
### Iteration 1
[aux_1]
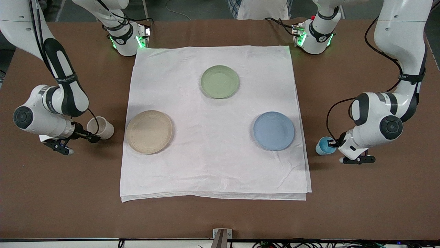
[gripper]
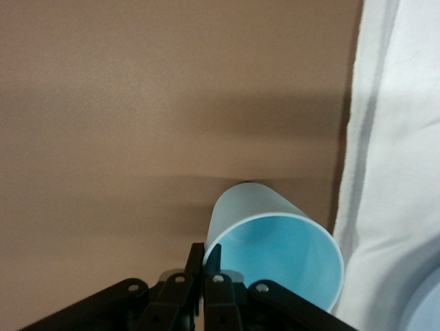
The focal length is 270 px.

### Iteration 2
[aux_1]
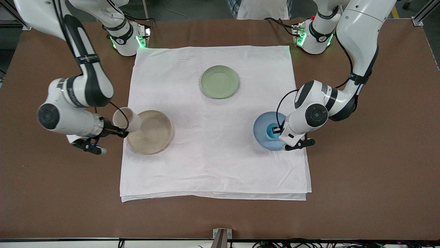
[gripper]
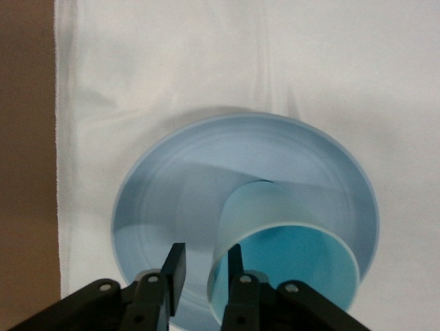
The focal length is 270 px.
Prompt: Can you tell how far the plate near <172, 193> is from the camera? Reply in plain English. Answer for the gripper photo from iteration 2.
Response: The plate near <172, 193> sits about 20.3 cm away.

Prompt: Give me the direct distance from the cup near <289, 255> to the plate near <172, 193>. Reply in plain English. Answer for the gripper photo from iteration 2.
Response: The distance is about 9.7 cm.

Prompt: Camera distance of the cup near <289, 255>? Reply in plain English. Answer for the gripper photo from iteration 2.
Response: 19.0 cm from the camera.

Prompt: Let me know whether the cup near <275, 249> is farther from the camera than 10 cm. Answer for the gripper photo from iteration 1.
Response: Yep.

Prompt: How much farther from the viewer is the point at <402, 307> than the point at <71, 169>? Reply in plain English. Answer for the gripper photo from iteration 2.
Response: About 4.4 cm further away.

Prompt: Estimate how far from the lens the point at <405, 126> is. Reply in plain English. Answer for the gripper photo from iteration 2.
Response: The depth is 19.1 cm.

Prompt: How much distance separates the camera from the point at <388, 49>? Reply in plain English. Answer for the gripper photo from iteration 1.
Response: The depth is 18.6 cm.

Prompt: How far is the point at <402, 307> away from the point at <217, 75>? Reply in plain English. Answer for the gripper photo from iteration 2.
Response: Somewhere around 26.9 cm.

